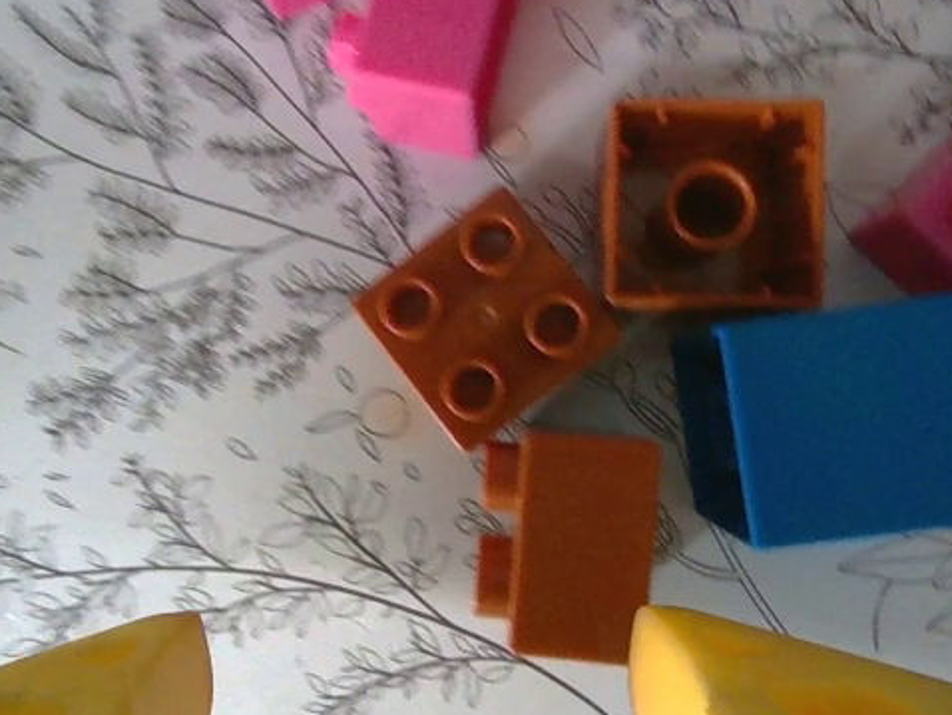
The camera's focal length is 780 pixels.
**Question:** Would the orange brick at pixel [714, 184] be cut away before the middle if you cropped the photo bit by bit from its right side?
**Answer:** Yes.

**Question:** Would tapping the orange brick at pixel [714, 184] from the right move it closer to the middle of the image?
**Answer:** Yes.

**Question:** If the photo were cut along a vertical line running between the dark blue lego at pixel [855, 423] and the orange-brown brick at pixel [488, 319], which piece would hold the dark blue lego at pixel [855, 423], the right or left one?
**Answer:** Right.

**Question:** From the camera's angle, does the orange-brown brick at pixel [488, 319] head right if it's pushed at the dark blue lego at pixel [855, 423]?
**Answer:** Yes.

